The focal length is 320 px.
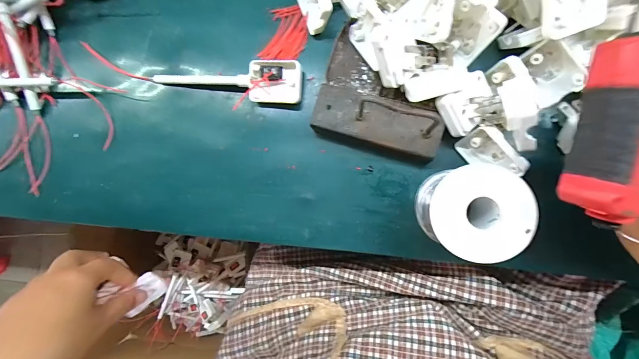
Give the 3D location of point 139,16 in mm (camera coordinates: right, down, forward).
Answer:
(-191, -173, 335)

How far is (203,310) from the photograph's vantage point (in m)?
0.67

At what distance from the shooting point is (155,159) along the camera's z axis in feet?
1.06

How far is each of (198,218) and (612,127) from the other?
31.3cm

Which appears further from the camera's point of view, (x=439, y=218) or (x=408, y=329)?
(x=408, y=329)

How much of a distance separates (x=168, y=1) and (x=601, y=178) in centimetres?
38.6

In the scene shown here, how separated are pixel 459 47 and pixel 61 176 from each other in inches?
16.14

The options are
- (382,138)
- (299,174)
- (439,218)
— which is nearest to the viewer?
(439,218)

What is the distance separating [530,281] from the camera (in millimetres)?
313

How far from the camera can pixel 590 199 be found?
0.516ft

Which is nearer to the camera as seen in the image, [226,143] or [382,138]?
[382,138]

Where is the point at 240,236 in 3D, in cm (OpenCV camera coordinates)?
(-7.7, 5.6, 30.7)

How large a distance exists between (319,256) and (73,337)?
9.80 inches

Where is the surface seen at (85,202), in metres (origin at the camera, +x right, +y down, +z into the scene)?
(-0.246, 0.024, 0.331)

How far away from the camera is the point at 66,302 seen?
0.808 feet

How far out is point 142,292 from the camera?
33.3 cm

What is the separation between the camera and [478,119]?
0.25 meters

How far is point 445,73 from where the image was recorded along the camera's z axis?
246mm

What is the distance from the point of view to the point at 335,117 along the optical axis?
275mm

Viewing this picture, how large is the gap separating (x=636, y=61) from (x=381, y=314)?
29.5 cm

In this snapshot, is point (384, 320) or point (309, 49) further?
point (384, 320)

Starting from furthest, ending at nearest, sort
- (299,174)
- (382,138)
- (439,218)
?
(299,174) > (382,138) > (439,218)

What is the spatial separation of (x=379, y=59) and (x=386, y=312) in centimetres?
26.0
